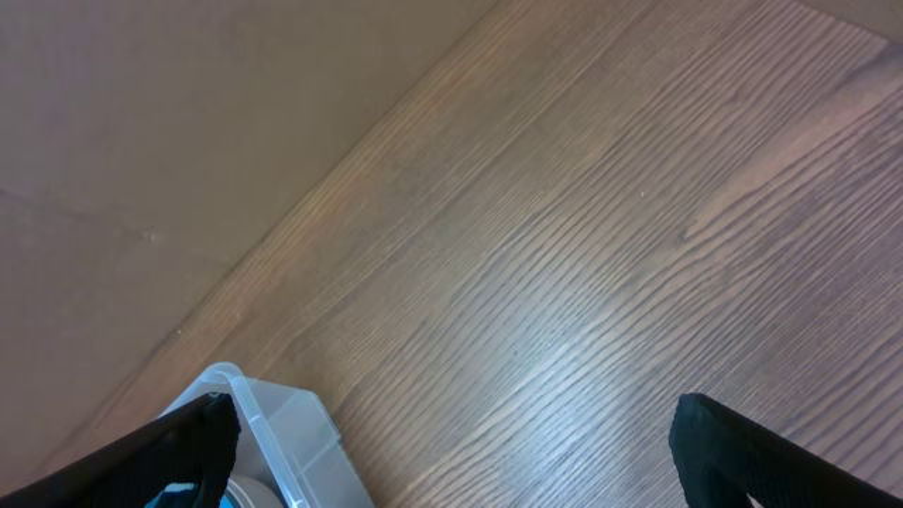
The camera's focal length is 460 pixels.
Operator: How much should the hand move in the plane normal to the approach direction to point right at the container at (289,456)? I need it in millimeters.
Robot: left: 134 mm, then down: 245 mm
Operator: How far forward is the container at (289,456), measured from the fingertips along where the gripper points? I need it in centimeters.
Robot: 20.5 cm
